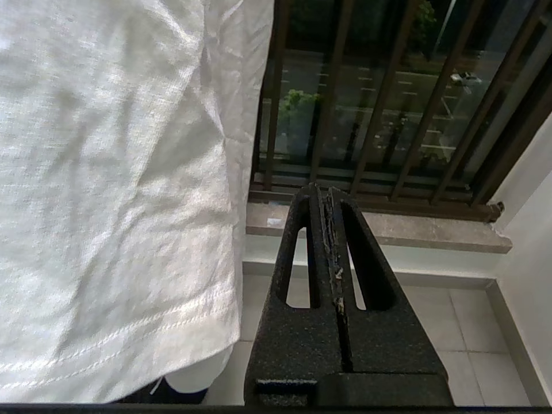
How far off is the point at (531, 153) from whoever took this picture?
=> 96.3 centimetres
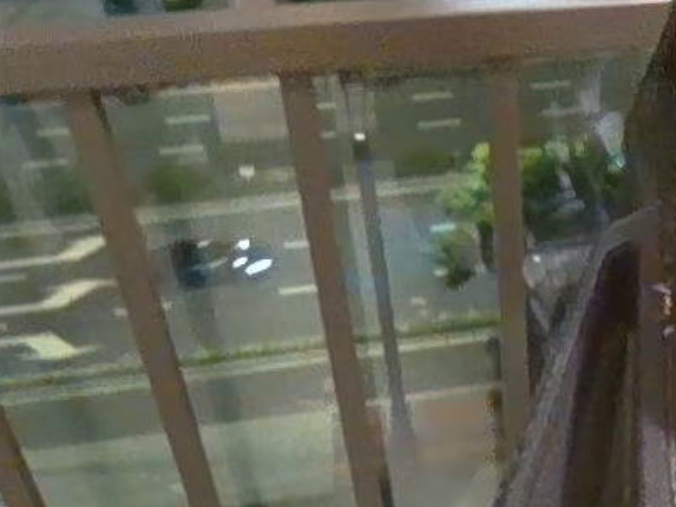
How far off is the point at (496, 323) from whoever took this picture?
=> 82.5 centimetres
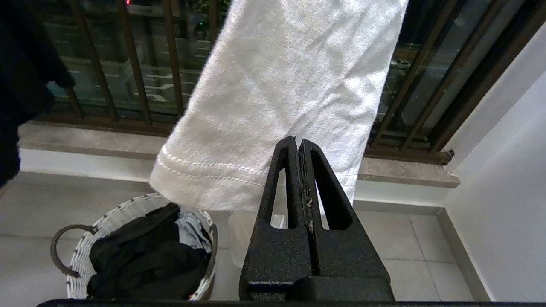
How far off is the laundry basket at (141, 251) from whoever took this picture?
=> 73.1 centimetres
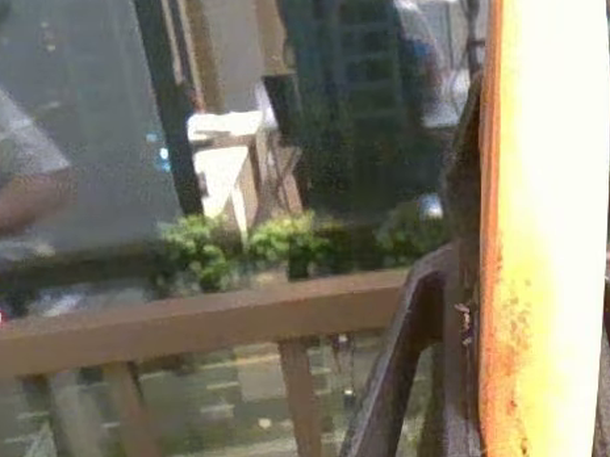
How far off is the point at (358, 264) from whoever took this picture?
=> 68.1 centimetres
